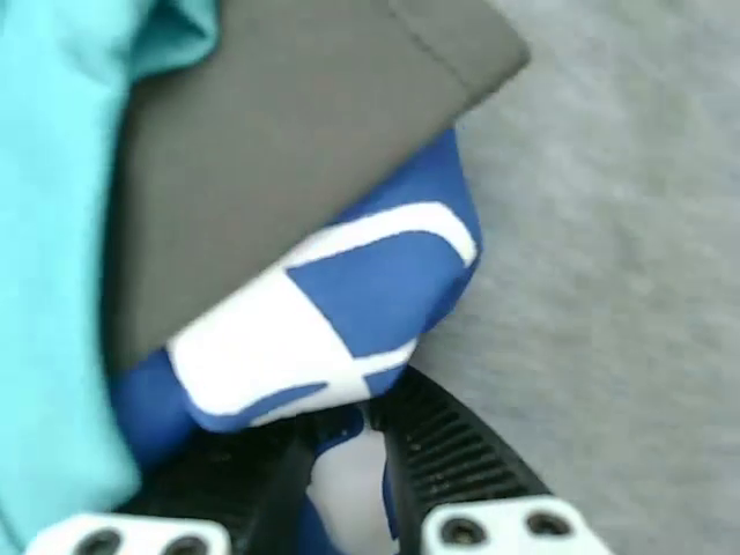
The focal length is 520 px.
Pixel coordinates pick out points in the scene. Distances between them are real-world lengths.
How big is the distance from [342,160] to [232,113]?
17 mm

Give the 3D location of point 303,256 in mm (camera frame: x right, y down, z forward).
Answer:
(-8, -2, 76)

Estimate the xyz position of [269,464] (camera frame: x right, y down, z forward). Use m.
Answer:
(-0.015, 0.032, 0.088)

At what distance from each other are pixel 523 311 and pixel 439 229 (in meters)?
0.063

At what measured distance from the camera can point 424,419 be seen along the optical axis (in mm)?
99

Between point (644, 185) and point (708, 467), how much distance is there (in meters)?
0.076

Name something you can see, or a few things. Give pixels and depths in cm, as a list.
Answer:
- dark grey cloth [290, 152]: 7.4 cm

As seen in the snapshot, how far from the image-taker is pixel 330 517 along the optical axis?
0.134 m

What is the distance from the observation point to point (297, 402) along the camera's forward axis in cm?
8.1

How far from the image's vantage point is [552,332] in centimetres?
13.1

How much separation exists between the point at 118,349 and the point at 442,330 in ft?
0.253

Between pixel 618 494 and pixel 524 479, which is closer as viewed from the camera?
pixel 524 479

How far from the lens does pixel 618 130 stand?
0.397ft

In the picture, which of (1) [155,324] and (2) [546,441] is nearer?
(1) [155,324]

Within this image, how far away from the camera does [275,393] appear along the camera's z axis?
3.12 inches

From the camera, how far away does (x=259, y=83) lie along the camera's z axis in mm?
75

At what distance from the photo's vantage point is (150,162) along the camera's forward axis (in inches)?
3.01
